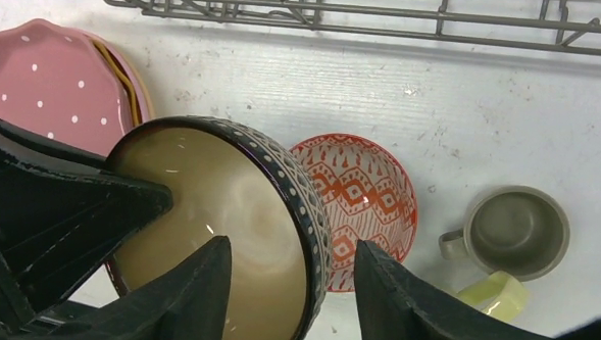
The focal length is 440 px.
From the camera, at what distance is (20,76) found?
402mm

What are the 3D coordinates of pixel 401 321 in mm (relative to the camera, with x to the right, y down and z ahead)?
(19, 28, 81)

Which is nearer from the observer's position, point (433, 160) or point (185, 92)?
point (433, 160)

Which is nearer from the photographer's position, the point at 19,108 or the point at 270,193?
the point at 270,193

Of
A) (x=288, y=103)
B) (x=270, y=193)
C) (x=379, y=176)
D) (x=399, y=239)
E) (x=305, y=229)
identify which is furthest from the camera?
(x=288, y=103)

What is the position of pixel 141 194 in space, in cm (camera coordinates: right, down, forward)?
(-7.2, 1.1, 19.9)

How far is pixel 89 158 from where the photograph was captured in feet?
0.623

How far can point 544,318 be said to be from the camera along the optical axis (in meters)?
0.345

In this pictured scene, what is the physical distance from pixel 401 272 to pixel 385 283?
12mm

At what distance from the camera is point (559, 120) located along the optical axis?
1.105 feet

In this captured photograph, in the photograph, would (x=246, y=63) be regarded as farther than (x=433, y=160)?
Yes

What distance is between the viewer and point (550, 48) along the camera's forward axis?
0.334m

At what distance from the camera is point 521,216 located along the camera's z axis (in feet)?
1.096

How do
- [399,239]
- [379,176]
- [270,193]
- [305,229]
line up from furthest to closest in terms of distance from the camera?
[379,176] → [399,239] → [270,193] → [305,229]

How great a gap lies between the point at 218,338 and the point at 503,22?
323 millimetres

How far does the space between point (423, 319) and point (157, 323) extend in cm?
4.7

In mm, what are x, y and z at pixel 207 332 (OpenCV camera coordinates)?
(-23, 40, 109)

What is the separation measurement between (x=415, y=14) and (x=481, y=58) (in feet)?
0.203

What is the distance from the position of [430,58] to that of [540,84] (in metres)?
0.085

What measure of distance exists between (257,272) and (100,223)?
0.075 meters

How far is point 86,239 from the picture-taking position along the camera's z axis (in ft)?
0.607

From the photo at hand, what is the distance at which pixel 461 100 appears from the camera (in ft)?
1.161

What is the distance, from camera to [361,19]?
1.219 feet
